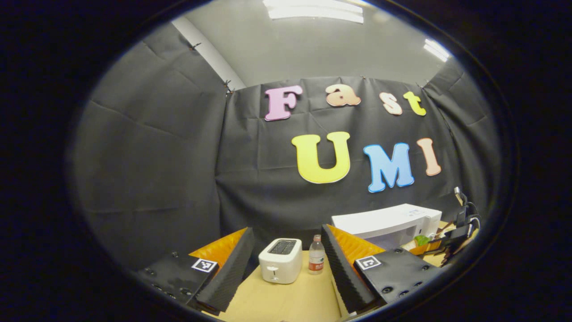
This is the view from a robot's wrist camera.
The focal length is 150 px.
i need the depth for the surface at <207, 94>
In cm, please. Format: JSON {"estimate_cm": 78.0}
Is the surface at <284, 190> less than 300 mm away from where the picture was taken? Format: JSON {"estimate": false}
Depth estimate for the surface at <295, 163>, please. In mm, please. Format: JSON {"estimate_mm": 809}
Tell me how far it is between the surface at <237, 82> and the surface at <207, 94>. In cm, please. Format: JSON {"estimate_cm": 163.9}
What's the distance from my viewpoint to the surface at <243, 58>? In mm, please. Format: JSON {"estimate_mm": 1650}
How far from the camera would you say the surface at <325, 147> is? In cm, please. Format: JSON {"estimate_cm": 81.8}
